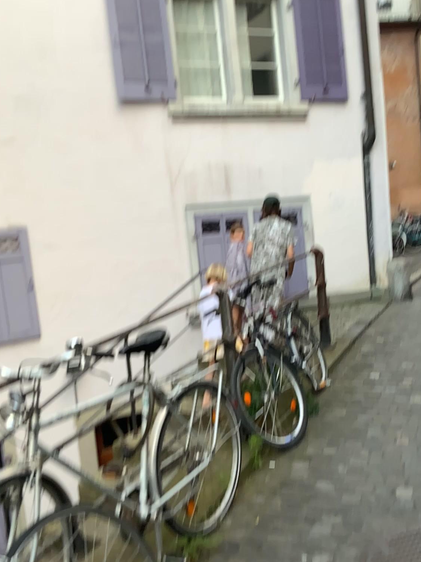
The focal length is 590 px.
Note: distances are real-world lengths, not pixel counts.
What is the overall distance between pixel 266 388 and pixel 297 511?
3.62ft

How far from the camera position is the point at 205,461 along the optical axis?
2807 millimetres

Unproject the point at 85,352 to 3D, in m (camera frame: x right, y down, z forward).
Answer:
(-0.42, 0.24, 1.99)

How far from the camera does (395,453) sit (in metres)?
3.33

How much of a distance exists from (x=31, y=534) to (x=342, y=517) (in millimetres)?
1543

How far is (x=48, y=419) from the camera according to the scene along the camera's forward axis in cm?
203

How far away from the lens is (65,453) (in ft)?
6.96

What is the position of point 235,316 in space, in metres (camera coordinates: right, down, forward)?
(0.16, 0.22, 3.69)

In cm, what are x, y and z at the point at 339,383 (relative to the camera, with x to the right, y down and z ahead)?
(103, 82, 470)

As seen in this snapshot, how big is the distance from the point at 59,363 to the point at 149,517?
86 cm

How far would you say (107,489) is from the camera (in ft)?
7.03

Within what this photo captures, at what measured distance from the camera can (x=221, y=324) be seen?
3595 mm

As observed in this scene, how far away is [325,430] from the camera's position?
3804 millimetres

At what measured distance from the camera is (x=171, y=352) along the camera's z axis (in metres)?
2.69

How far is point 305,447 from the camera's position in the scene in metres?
3.58
